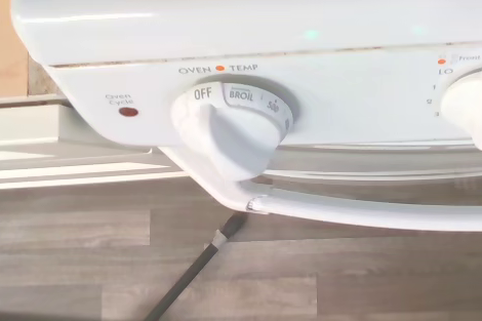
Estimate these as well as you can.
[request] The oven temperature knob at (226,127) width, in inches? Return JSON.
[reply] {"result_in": 2.1}
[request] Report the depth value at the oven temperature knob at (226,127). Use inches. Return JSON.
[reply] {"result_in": 11.6}
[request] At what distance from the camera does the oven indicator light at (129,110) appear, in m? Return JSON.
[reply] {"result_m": 0.319}
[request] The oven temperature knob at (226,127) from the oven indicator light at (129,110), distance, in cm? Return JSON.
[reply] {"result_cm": 6.0}
